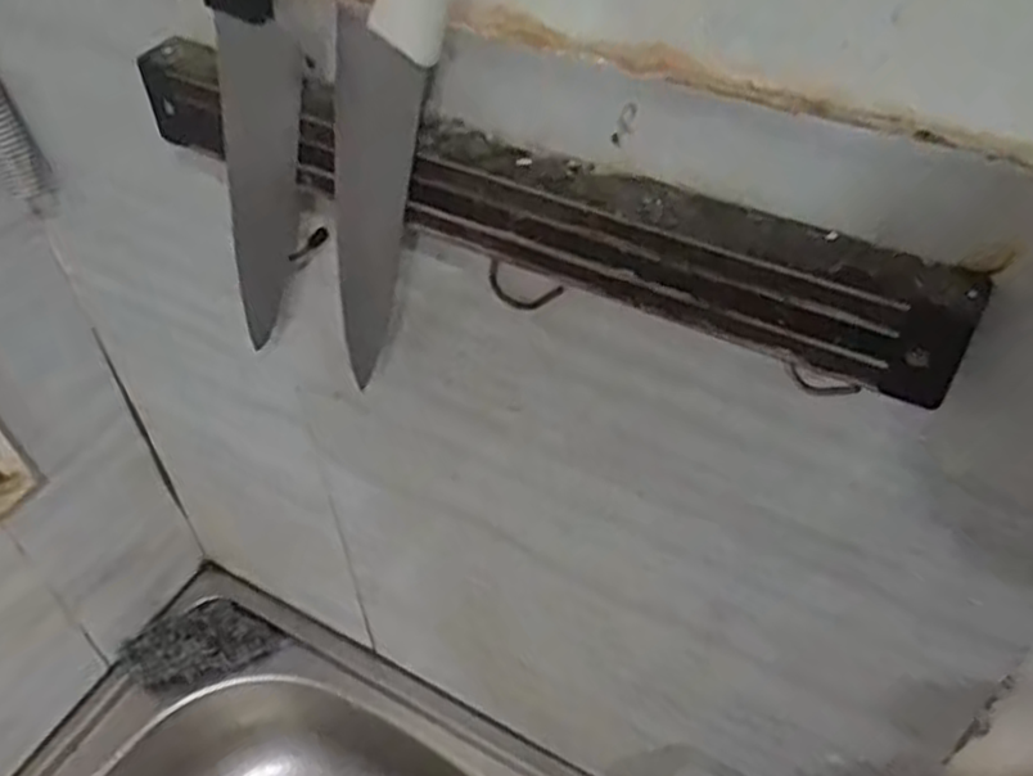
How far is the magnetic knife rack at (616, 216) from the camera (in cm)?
34.4
